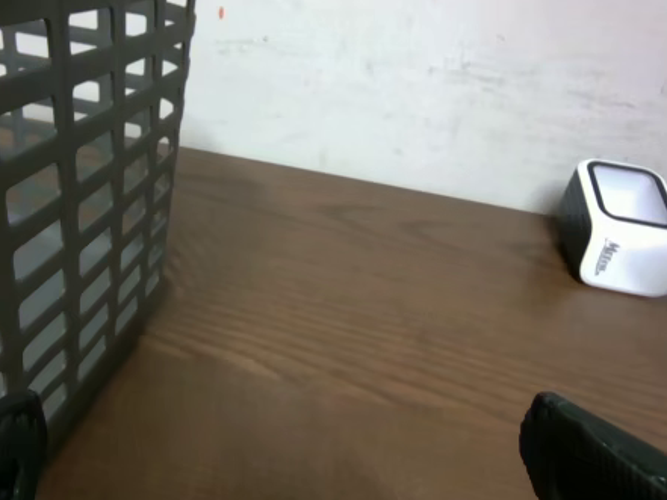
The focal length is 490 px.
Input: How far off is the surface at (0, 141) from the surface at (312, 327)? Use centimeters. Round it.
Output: 26 centimeters
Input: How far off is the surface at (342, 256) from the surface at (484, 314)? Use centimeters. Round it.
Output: 13 centimeters
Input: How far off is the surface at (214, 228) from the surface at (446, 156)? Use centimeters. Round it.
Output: 30 centimeters
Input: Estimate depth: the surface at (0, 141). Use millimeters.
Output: 138 millimeters
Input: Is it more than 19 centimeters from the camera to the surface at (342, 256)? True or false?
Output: True
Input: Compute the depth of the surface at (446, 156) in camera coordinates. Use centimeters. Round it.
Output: 60 centimeters
